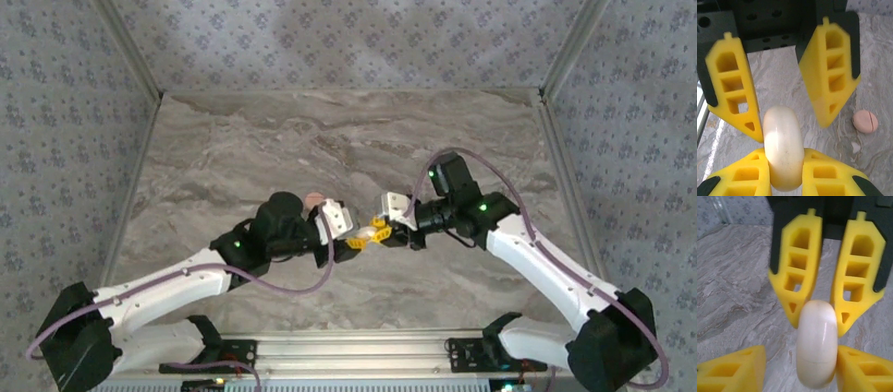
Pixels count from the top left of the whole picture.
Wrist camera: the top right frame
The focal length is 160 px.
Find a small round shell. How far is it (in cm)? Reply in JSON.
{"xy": [865, 121], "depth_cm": 31.7}
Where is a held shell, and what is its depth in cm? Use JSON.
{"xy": [783, 151], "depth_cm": 7.2}
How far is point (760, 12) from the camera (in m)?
0.097
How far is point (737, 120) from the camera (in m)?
0.090
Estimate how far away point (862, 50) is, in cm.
47.7
